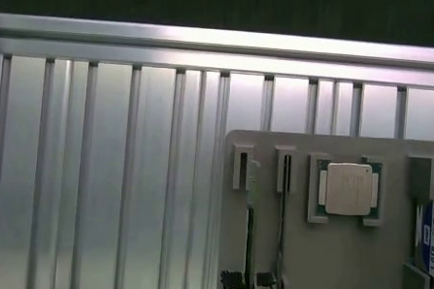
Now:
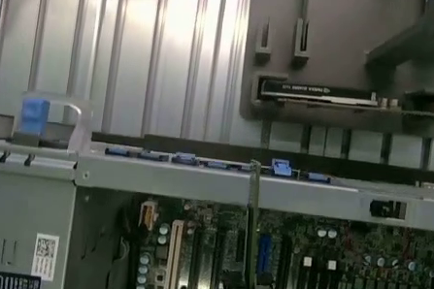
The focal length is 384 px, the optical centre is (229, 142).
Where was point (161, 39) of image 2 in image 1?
[122, 287]
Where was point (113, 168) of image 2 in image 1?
out of view
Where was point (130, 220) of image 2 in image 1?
out of view
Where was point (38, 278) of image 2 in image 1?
out of view
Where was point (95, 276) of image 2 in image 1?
out of view
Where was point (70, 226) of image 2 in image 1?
out of view
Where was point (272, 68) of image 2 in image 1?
out of view
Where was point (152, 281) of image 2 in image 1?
out of view
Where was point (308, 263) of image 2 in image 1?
out of view
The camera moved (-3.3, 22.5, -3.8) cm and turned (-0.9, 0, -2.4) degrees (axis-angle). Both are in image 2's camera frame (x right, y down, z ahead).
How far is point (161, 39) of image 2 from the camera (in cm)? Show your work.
Match in image 1: (122, 287)
Lens distortion: small
Corrected for the turn = (122, 287) rotated by (0.9, 0, 2.4) degrees = (117, 276)
Shift in y = 276 - 39 = 237 px
Pixels from centre = 276 - 142 = 134 px
Depth = (focal length * move down - pixels from centre * move ahead) / shift = (384 * 22.5 - 134 * (-3.8)) / 237 = (8640 - (-509.2)) / 237 = 9149.2 / 237 = 38.6 cm
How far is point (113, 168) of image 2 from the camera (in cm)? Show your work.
Match in image 1: out of view, so can't triangulate
Depth by eye: about 21.0 cm
